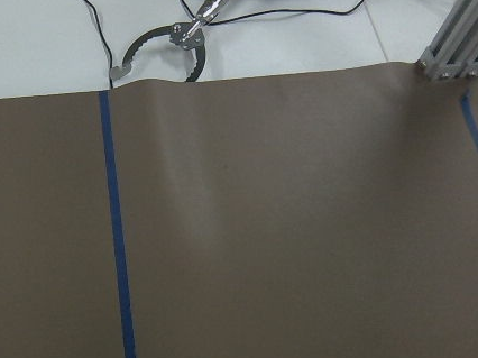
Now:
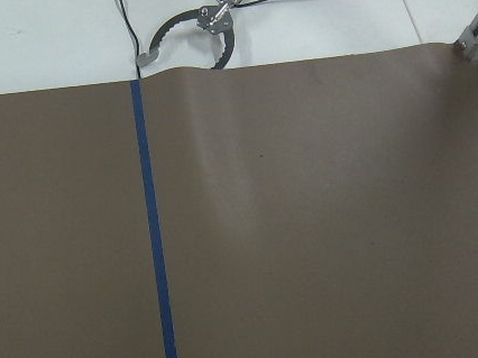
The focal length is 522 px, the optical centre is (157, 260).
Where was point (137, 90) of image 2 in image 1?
[105, 100]
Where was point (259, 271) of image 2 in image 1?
[221, 279]
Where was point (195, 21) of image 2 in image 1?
[168, 37]
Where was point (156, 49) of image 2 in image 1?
[129, 63]
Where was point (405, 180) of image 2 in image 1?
[365, 193]
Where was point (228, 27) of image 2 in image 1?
[200, 43]
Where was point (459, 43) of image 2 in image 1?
[420, 62]
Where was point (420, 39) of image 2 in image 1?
[386, 58]
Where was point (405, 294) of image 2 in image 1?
[363, 304]
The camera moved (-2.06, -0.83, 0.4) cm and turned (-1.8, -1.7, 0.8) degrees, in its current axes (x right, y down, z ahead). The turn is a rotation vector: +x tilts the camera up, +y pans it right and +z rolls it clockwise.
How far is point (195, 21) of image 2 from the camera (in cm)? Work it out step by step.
Match in image 1: (168, 37)
Lens distortion: small
With the camera's turn undone = (168, 37) rotated by (1.8, 1.7, -0.8) degrees = (180, 17)
Disparity in x = 180 - 195 = -15 px
Pixels from centre = 180 - 157 = 23 px
Depth = (focal length · move right - pixels from centre · move ahead) / disparity = (522 · (-2.06) - 23 · 0.4) / (-15) = (-1075.32 - 9.2) / (-15) = -1084.52 / (-15) = 72.3 cm
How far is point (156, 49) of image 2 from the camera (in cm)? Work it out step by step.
Match in image 1: (129, 63)
Lens distortion: small
With the camera's turn undone = (129, 63) rotated by (1.8, 1.7, -0.8) degrees = (141, 45)
Disparity in x = 141 - 156 = -15 px
Pixels from centre = 141 - 157 = -16 px
Depth = (focal length · move right - pixels from centre · move ahead) / disparity = (522 · (-2.06) - (-16) · 0.4) / (-15) = (-1075.32 - (-6.4)) / (-15) = -1068.92 / (-15) = 71.3 cm
